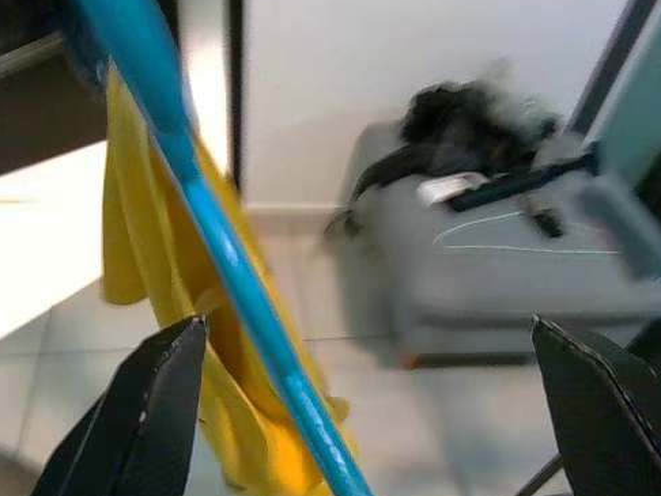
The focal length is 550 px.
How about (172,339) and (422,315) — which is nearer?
(172,339)

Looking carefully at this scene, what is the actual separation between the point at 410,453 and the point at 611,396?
2.907ft

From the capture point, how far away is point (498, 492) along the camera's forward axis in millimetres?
877

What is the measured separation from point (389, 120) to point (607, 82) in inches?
17.31

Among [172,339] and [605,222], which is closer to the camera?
[172,339]

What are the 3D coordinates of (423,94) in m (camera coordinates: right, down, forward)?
(0.167, -0.275, 0.984)

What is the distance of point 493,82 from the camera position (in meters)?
1.05

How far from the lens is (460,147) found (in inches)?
37.15

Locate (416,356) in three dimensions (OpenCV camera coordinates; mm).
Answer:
(154, 193, 972)

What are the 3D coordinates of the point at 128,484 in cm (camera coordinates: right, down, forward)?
(-2.6, 3.1, 7.0)

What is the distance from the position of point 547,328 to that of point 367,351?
3.095ft

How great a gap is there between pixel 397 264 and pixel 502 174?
262 mm

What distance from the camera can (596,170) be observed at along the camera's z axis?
0.98 m

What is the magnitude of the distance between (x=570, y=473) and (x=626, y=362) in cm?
2.3

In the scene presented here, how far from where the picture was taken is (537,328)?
0.11 m

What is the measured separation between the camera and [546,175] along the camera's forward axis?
3.075 ft

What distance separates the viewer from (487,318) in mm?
829

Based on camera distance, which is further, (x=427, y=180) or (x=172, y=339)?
(x=427, y=180)

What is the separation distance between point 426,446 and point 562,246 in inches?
15.62

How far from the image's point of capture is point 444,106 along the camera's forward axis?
964 millimetres

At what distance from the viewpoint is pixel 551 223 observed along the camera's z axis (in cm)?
88.3
